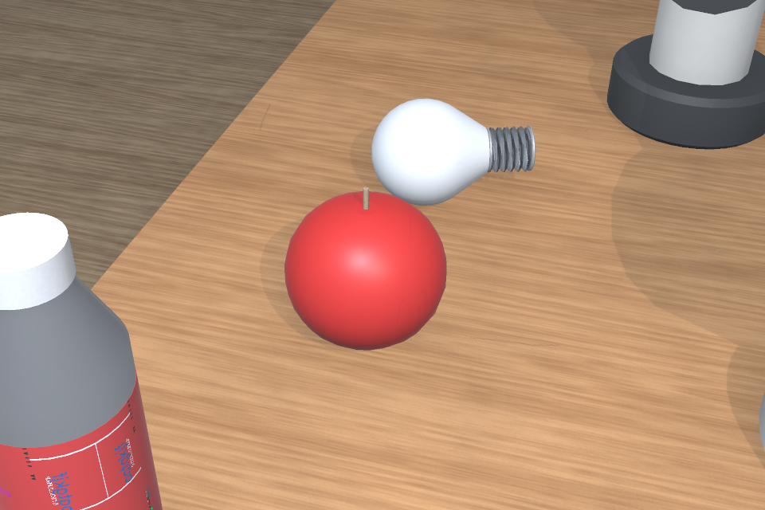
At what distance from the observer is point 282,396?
0.425 meters

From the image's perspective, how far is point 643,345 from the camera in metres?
0.455

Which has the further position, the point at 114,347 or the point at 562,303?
the point at 562,303

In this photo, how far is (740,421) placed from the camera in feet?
1.365

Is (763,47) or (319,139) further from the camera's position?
(763,47)

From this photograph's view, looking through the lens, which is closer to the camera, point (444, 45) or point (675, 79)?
point (675, 79)

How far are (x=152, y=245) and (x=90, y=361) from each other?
0.233 meters

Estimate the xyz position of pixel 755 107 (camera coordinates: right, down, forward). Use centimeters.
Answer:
(22.8, -9.0, 58.9)

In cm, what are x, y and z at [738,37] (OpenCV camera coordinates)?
(21.4, -13.1, 58.1)

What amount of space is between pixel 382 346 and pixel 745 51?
1.050 feet

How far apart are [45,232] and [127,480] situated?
9.0cm

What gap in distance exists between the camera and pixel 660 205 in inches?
21.75

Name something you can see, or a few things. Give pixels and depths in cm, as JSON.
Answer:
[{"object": "bulb", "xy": [443, 151], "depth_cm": 51.1}]

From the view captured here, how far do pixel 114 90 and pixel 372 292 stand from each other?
6.871 ft

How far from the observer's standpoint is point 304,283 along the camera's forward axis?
41.8cm

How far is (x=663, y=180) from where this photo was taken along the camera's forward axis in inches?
22.60

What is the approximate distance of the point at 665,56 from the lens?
60.3 centimetres

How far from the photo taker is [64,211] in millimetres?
1928
